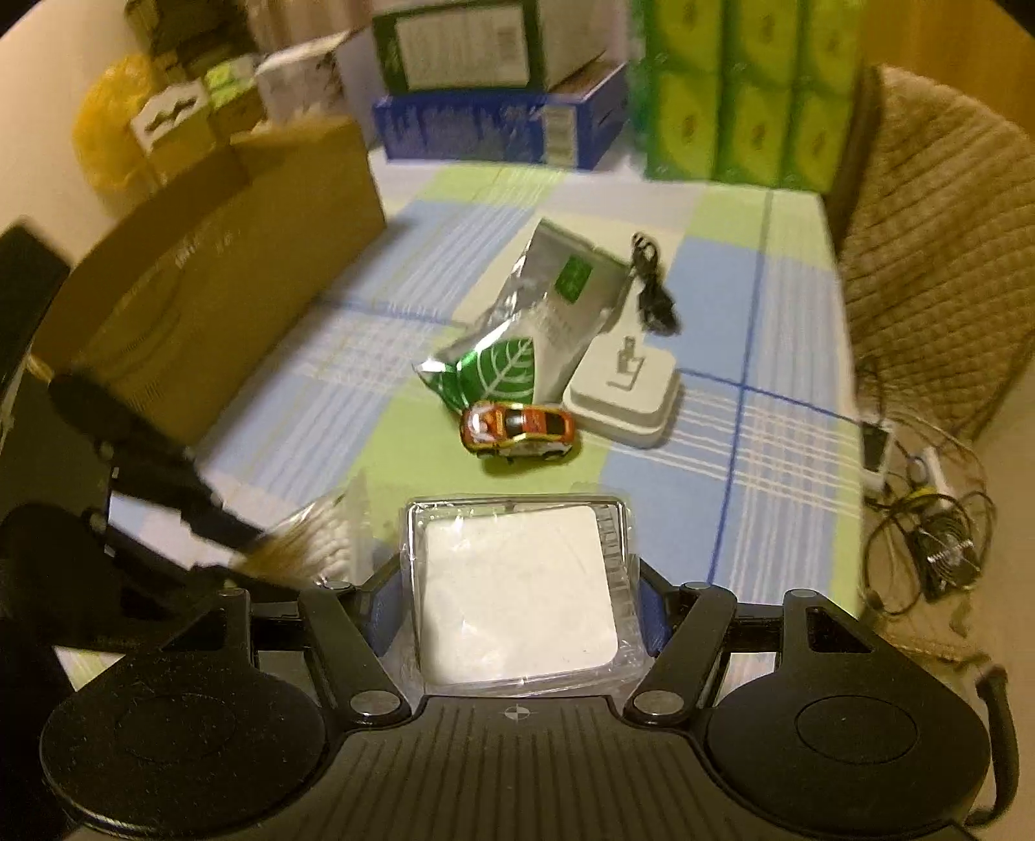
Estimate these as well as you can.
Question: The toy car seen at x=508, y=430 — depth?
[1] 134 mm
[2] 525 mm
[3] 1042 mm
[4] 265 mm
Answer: [4]

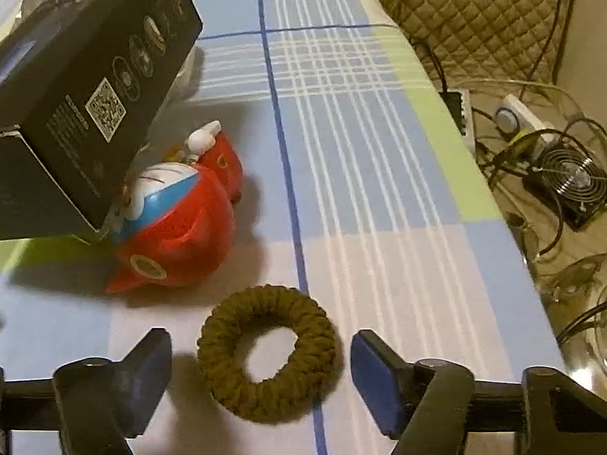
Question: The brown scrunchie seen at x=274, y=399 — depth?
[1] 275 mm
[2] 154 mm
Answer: [2]

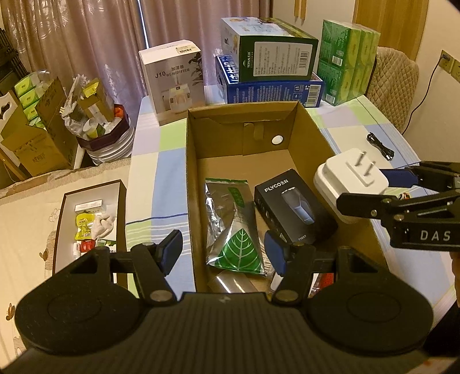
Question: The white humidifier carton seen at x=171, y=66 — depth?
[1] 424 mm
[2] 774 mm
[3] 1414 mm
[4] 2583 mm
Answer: [1]

